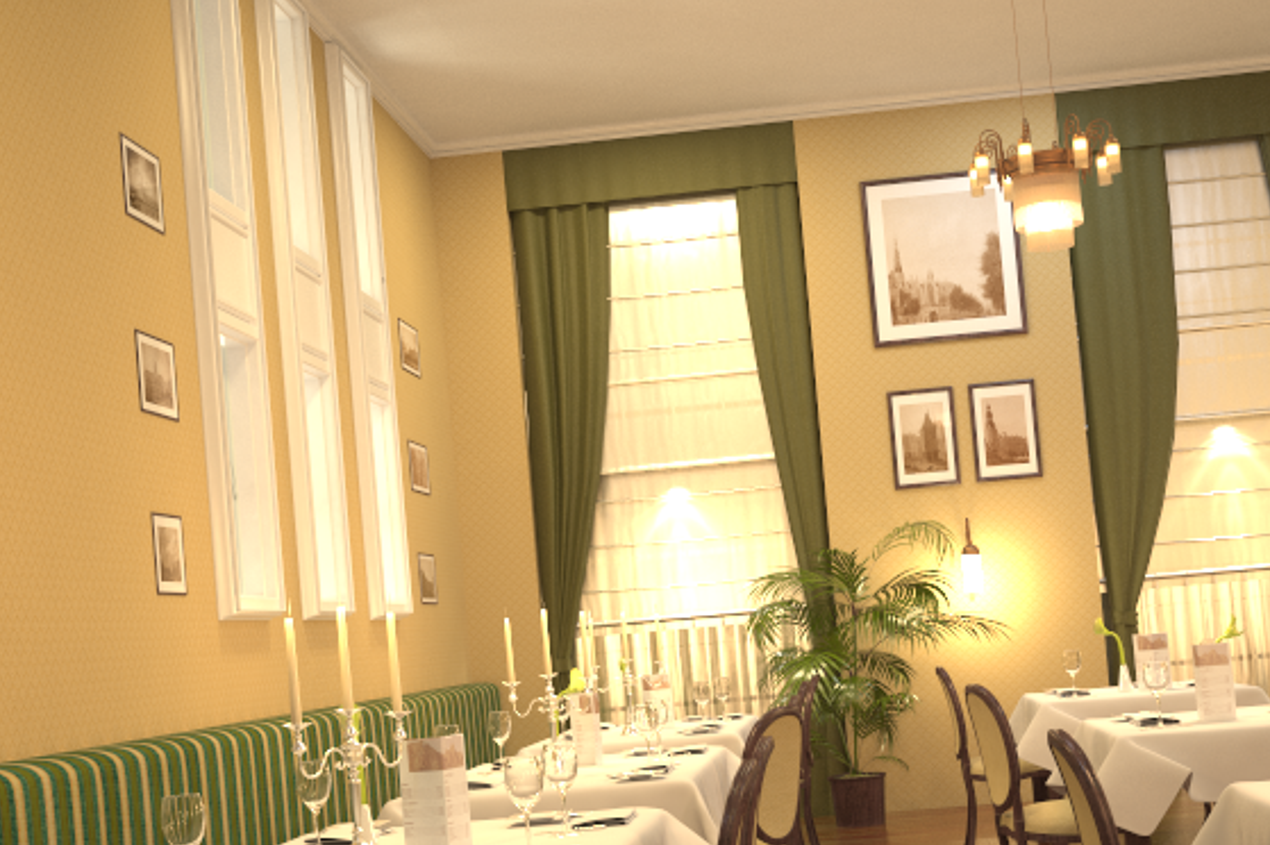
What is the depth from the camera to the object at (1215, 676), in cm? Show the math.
Edge pixels: (1210, 641), (1217, 721)
Actual size across the view ~ 28.6 cm
Apparent size = sqrt((1217 - 1210)**2 + (721 - 641)**2) = 80 px
Focal length ~ 2010 px
Distance = focal length * actual size / apparent size = 2010 * 28.6 / 80 = 718.6 cm
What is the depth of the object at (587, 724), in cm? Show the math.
Edge pixels: (581, 693), (590, 767)
Actual size across the view ~ 28.3 cm
Apparent size = sqrt((590 - 581)**2 + (767 - 693)**2) = 75 px
Distance = focal length * actual size / apparent size = 2010 * 28.3 / 75 = 758.4 cm
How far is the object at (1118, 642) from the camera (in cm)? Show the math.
Edge pixels: (1101, 616), (1131, 687)
Actual size across the view ~ 37.9 cm
Apparent size = sqrt((1131 - 1101)**2 + (687 - 616)**2) = 77 px
Distance = focal length * actual size / apparent size = 2010 * 37.9 / 77 = 989.3 cm
